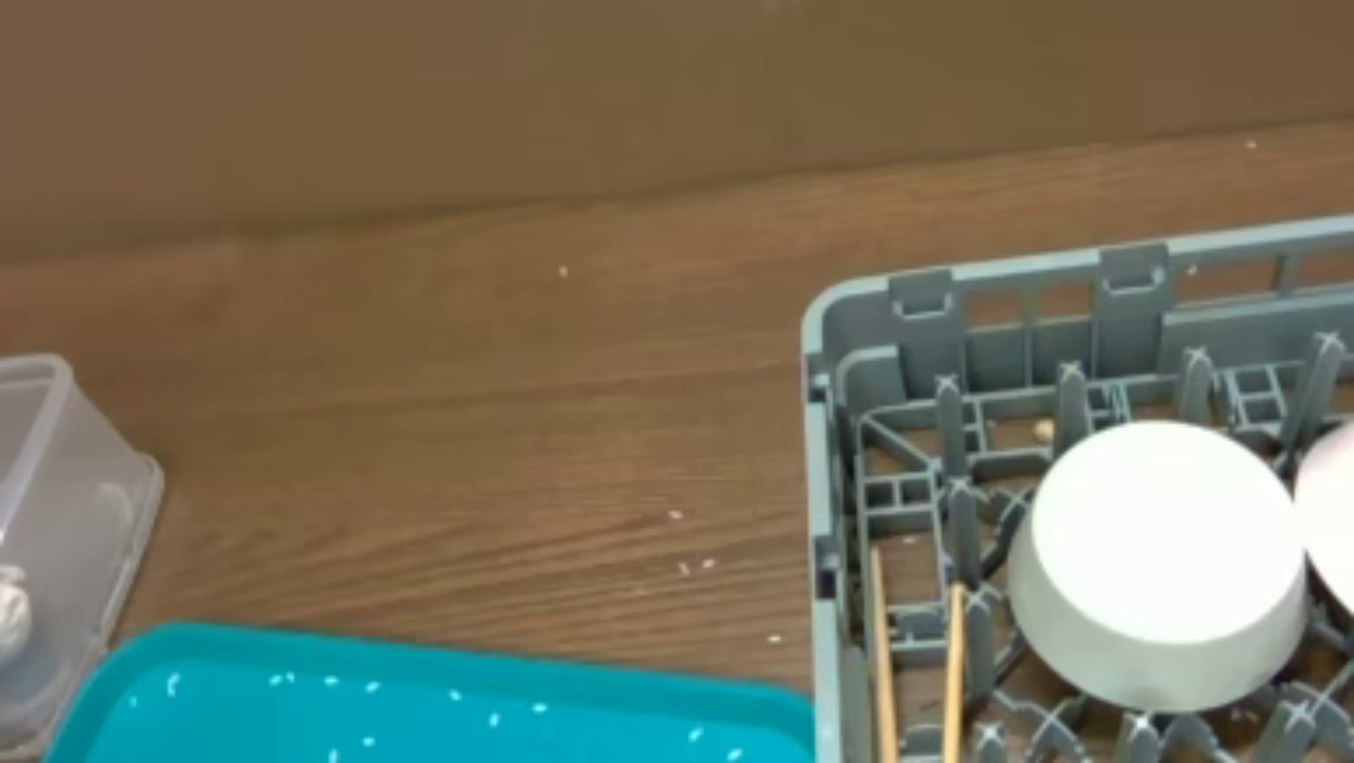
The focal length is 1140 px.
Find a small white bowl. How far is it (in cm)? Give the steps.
Position in the image: (1159, 551)
Endpoints: (1009, 567), (1303, 567)
Size in the image = 1303 - 1009 = 294 px
Actual size ≈ 10.8 cm
Distance from the camera = focal length * actual size / size in the image = 1140 * 10.8 / 294 = 41.9 cm
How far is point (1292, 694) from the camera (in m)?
0.452
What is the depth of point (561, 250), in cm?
73.7
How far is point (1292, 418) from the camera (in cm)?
51.9
